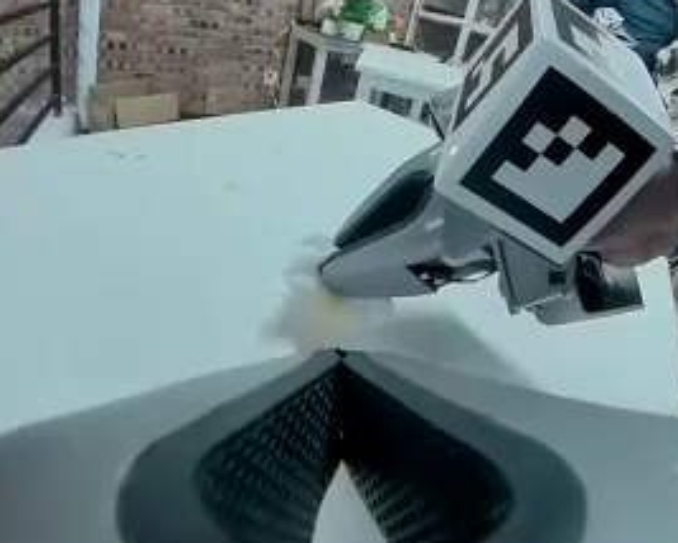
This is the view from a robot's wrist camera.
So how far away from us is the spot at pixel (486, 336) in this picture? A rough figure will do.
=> It's 27 centimetres away.
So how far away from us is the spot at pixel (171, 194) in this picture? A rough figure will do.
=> It's 33 centimetres away.
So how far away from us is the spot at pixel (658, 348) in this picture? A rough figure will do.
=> It's 29 centimetres away.
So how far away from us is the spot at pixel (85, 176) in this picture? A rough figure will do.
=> It's 31 centimetres away.
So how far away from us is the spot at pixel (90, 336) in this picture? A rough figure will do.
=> It's 20 centimetres away.
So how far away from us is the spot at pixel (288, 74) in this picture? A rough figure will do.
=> It's 228 centimetres away.
